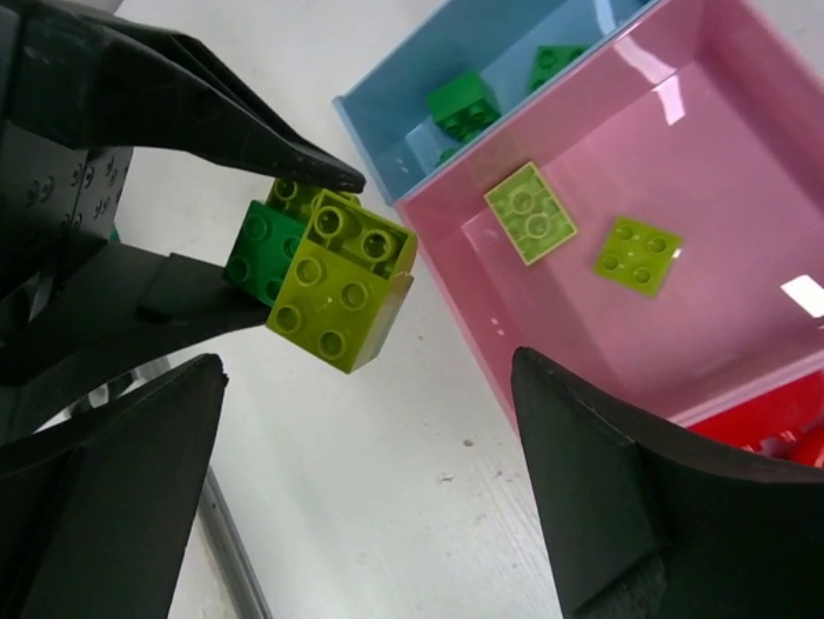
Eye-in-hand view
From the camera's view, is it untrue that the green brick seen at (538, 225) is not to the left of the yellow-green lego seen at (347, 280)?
no

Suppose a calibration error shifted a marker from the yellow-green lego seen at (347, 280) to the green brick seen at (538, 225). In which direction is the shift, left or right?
right

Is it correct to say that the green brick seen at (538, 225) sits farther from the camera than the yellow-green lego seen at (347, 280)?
yes

